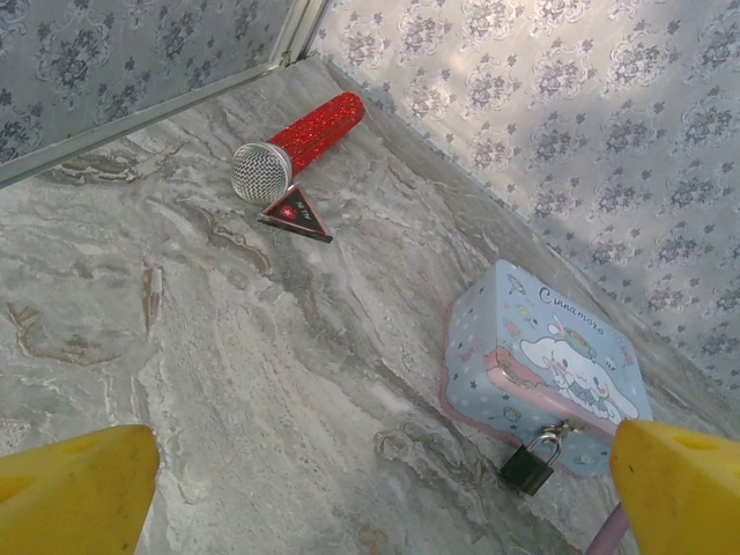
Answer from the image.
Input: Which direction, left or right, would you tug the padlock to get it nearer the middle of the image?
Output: Left
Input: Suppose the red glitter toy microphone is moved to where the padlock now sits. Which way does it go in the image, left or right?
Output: Right
